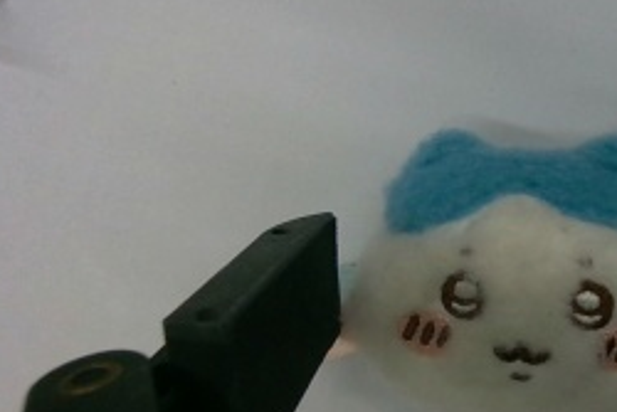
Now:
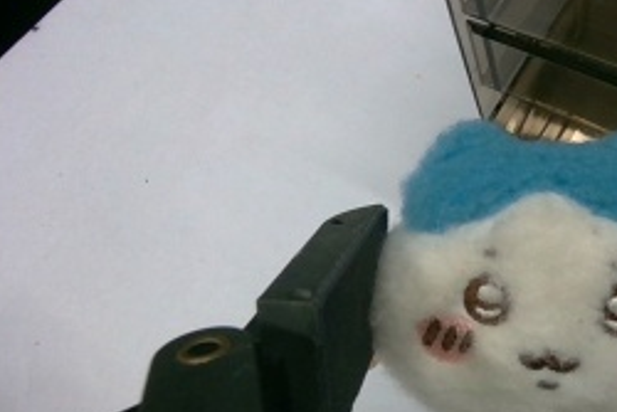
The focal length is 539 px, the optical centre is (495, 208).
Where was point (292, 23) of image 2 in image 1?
out of view
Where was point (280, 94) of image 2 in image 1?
out of view
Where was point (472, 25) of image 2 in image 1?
out of view
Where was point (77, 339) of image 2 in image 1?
out of view
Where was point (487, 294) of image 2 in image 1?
moved
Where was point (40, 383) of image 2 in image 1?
out of view
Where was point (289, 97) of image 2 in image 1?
out of view
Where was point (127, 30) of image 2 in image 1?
out of view
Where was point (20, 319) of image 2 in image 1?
out of view
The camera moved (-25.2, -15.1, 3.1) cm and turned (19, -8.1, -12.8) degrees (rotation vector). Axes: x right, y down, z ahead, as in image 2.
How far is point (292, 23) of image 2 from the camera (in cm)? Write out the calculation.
Match in image 1: out of view, so can't triangulate
Depth by eye ≈ 24.9 cm
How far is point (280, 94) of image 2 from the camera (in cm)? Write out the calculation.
Match in image 1: out of view, so can't triangulate
Depth by eye ≈ 23.4 cm
